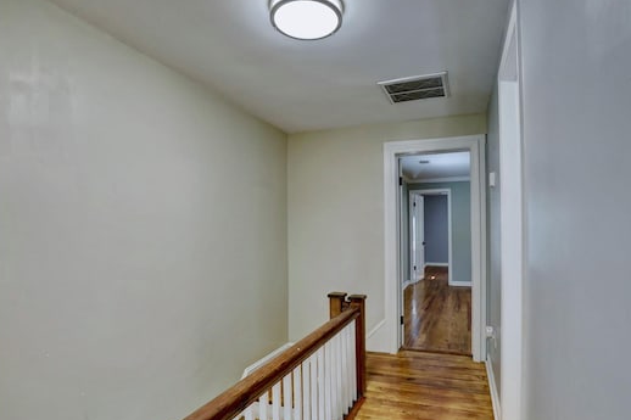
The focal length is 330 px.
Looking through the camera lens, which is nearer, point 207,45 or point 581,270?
point 581,270

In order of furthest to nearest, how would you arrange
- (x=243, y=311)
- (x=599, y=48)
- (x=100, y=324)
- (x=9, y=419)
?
(x=243, y=311) > (x=100, y=324) > (x=9, y=419) > (x=599, y=48)

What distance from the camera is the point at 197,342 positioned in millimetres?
2468

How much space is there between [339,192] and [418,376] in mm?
1938

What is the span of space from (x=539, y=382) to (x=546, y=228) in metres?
0.51

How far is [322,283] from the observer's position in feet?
11.9

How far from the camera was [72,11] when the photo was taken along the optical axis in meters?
1.80

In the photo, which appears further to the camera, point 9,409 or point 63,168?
point 63,168

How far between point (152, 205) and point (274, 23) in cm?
131

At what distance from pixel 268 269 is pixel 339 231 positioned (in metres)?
0.84

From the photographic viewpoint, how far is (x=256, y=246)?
325cm

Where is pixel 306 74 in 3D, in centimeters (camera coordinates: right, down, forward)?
(-5, -95, 242)

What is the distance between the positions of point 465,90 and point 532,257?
6.34ft

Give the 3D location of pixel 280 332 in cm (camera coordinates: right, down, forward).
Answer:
(-36, 133, 356)

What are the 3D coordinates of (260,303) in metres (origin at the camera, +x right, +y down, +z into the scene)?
(-0.52, 0.92, 3.24)

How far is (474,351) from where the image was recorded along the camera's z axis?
3.00 metres

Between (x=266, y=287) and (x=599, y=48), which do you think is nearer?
(x=599, y=48)

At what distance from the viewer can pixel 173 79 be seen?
2393 millimetres

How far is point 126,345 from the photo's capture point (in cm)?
197

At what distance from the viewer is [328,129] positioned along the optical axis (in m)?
3.67

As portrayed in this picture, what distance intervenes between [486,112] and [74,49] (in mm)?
3015

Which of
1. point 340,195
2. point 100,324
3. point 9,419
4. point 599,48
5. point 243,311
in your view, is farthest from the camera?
point 340,195

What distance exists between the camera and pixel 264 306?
131 inches
